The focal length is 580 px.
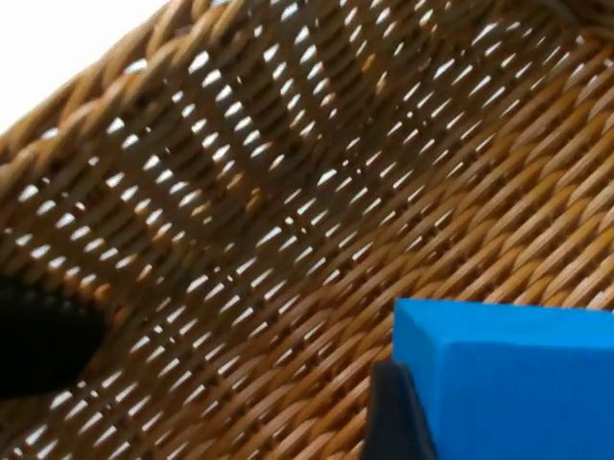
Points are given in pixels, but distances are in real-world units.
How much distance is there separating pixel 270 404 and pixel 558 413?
0.273 feet

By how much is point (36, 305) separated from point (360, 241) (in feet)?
0.284

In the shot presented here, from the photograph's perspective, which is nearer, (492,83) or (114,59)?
(114,59)

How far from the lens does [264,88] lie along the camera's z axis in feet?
0.500

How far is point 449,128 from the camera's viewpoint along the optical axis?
179 millimetres

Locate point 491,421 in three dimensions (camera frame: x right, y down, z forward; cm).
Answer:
(3.0, 2.8, 9.6)

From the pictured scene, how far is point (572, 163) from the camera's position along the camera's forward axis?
17.1 cm

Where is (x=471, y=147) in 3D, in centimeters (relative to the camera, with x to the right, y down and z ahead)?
(5.0, -3.0, 17.7)

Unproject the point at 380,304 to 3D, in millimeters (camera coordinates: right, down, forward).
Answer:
(21, 16, 165)

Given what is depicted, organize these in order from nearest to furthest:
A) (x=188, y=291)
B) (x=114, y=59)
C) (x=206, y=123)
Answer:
(x=114, y=59)
(x=206, y=123)
(x=188, y=291)

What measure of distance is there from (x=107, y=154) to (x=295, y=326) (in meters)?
0.068

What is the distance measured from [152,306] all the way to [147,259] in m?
0.015

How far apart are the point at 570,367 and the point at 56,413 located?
0.133 meters

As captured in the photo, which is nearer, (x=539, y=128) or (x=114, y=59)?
(x=114, y=59)

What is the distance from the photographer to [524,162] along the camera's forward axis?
174 mm

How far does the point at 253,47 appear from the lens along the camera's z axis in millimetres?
141

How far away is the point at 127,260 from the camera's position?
0.158 meters

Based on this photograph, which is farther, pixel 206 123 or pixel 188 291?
pixel 188 291

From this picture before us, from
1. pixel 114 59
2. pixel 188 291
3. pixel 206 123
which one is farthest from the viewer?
pixel 188 291

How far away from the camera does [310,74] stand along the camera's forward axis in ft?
0.521

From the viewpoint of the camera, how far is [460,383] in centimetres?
9.6

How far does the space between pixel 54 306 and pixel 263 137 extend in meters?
0.069

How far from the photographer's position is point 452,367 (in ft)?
0.316
